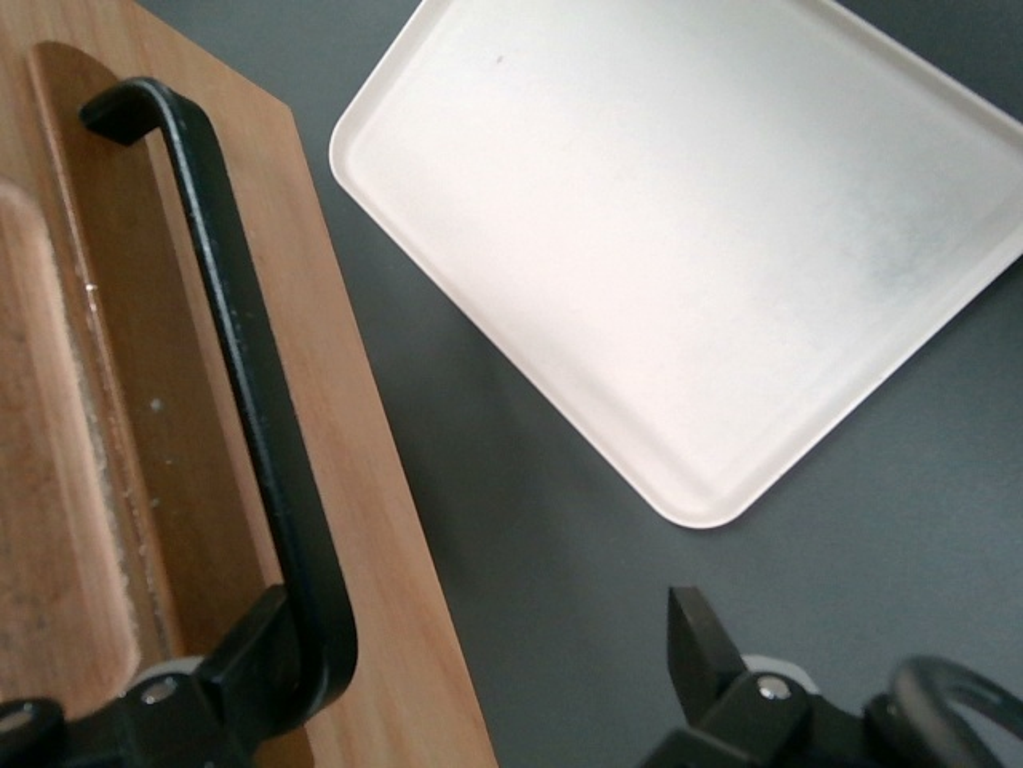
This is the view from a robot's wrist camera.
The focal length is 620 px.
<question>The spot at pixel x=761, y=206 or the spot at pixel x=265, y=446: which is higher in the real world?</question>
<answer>The spot at pixel x=265, y=446 is higher.</answer>
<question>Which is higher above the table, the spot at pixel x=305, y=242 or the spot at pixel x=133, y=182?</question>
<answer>The spot at pixel x=133, y=182 is higher.</answer>
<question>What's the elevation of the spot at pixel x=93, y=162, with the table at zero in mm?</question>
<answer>It's 260 mm up.</answer>
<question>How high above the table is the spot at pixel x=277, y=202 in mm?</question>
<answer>Its height is 194 mm.</answer>
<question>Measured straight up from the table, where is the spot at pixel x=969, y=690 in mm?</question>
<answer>Its height is 255 mm.</answer>
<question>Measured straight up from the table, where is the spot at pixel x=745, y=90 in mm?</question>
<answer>Its height is 0 mm.</answer>
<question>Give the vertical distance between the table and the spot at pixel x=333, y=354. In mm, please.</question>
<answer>Its height is 195 mm.</answer>
